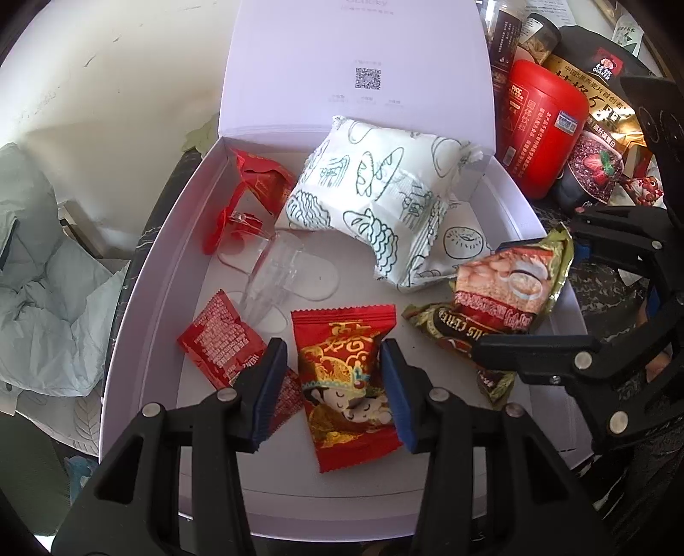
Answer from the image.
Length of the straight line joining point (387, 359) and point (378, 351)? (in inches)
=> 0.5 in.
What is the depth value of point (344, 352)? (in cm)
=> 11.4 cm.
